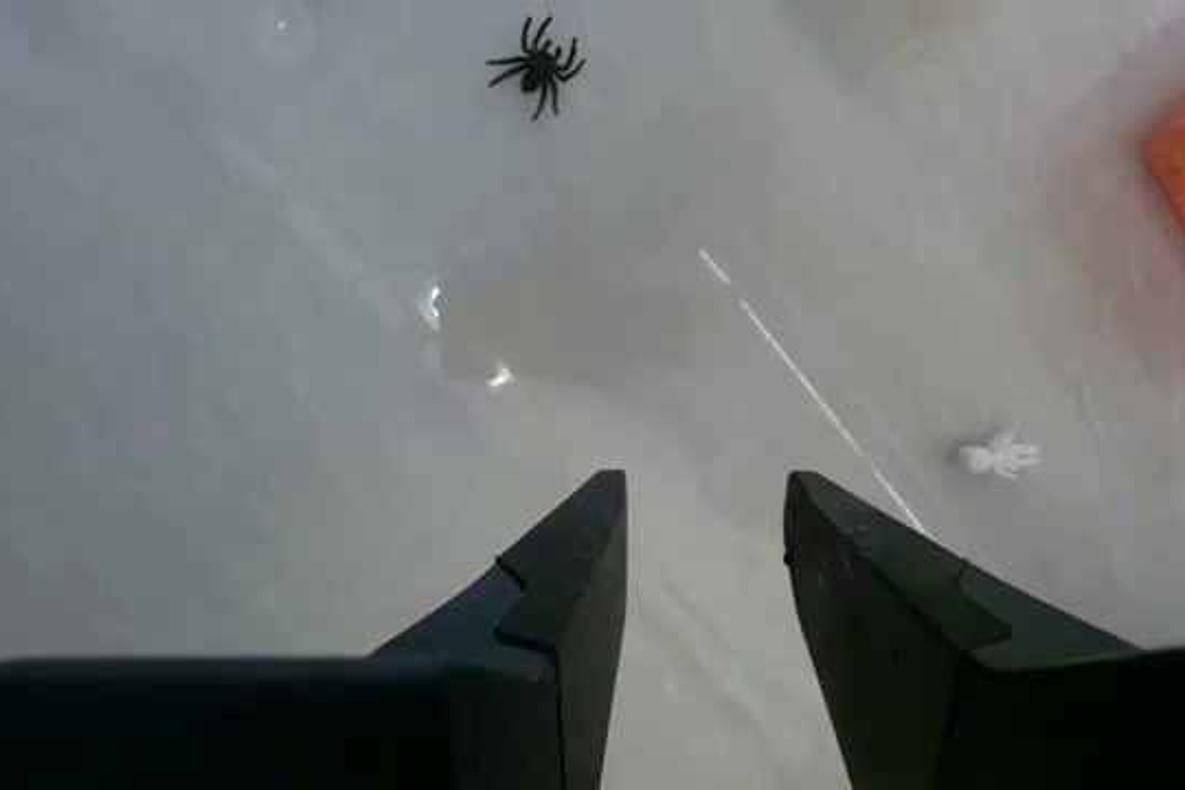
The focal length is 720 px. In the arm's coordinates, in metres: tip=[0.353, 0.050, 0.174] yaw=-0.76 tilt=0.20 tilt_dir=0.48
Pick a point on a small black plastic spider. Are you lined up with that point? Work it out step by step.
Small black plastic spider: at (545, 73)
Where the gripper would land: (655, 366)
Gap right in the picture ≈ -0.041 m
Gap up in the picture ≈ 0.109 m
Picture right, in the arm's axes = (cos(yaw), sin(yaw)) = (cos(-0.76), sin(-0.76)) = (0.725, -0.689)
Picture up, in the arm's axes = (-sin(yaw), cos(yaw)) = (0.689, 0.725)
Move = gap right × picture right + gap up × picture up = -0.041 × (0.725, -0.689) + 0.109 × (0.689, 0.725) = (0.045, 0.107) m
New position = tip + move = (0.353, 0.050) + (0.045, 0.107) = (0.398, 0.157) m
Distance to move = √(0.045² + 0.107²) = 0.116 m
Lined up (within 0.02 m)? 0.116 ≥ 0.02, so no
